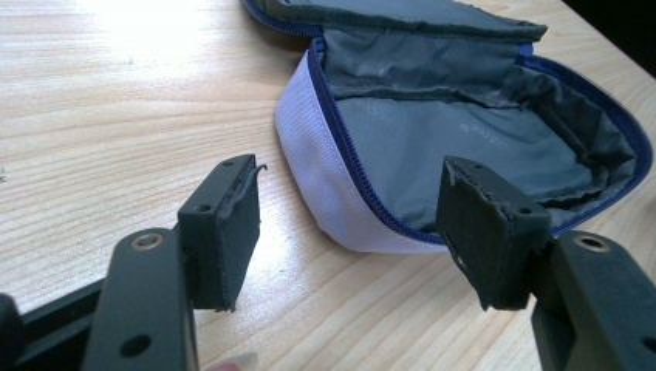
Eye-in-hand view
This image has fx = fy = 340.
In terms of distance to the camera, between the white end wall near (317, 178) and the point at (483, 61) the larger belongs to the point at (483, 61).
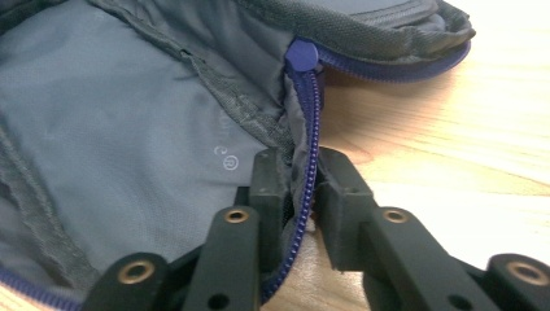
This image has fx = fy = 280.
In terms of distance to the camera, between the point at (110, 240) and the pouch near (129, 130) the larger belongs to the pouch near (129, 130).
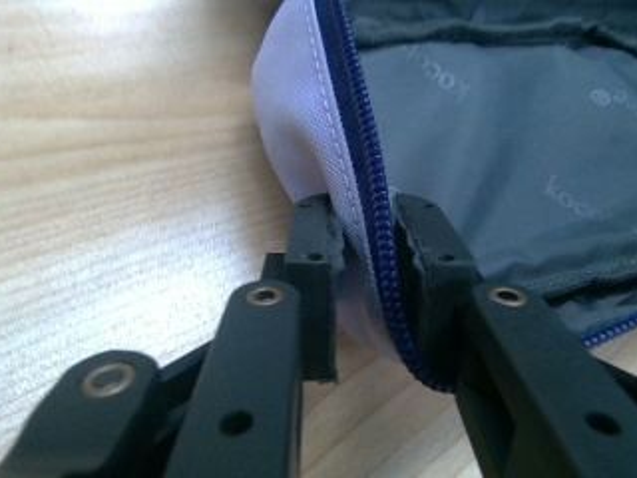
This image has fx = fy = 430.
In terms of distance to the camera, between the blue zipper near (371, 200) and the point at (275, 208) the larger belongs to the point at (275, 208).
